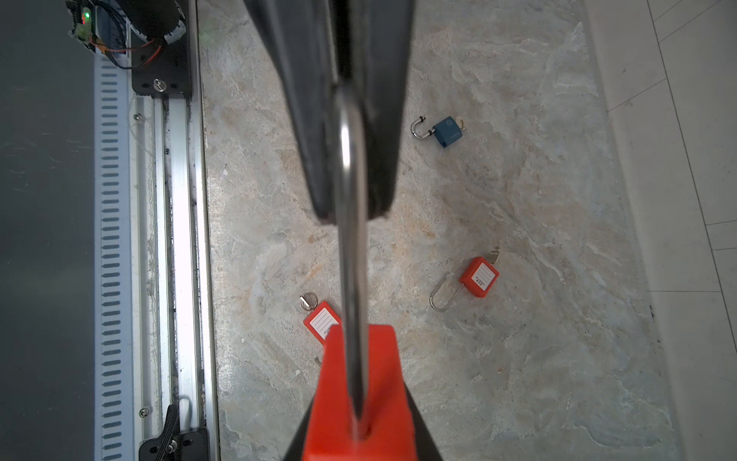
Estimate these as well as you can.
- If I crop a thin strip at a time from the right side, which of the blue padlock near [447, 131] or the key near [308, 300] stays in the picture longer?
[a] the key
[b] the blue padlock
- a
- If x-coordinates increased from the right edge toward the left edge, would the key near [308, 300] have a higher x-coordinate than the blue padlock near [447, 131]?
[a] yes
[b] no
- a
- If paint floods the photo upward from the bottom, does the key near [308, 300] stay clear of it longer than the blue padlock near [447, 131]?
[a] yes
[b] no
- b
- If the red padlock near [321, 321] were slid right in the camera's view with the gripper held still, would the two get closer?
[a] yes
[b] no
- a
